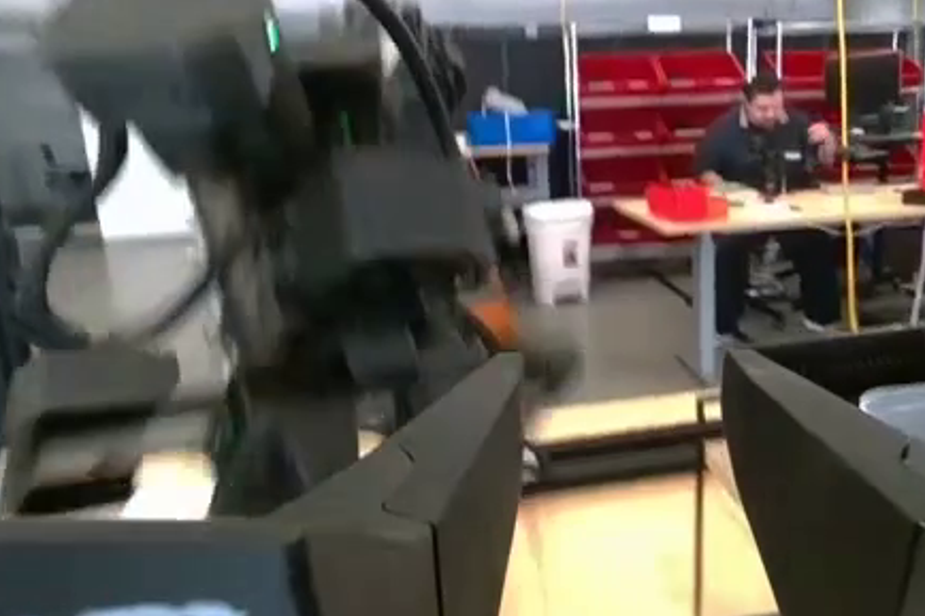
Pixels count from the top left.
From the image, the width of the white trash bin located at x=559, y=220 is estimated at 1.1 ft.
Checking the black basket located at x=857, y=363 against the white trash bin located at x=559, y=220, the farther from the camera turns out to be the white trash bin.
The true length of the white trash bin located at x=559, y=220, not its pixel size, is 1.8 ft.
